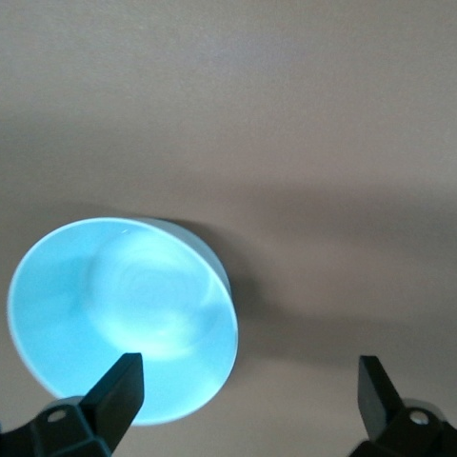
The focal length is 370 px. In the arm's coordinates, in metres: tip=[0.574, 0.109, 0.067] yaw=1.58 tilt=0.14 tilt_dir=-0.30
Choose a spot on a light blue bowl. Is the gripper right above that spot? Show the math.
Light blue bowl: at (106, 288)
Where the gripper would land: (264, 299)
Error right in the image ~ -0.098 m
Error up in the image ~ 0.009 m
Image right, in the arm's axes = (cos(yaw), sin(yaw)) = (cos(1.58), sin(1.58)) = (-0.009, 1.000)
Image up, in the arm's axes = (-sin(yaw), cos(yaw)) = (-1.000, -0.009)
Move = error right * image right + error up * image up = -0.098 * (-0.009, 1.000) + 0.009 * (-1.000, -0.009) = (-0.008, -0.098) m
Goal = tip + move = (0.574, 0.109) + (-0.008, -0.098) = (0.566, 0.011) m
Length of the move = sqrt((-0.008)**2 + (-0.098)**2) = 0.098 m
Lined up (within 0.02 m)? 0.098 >= 0.02, so no
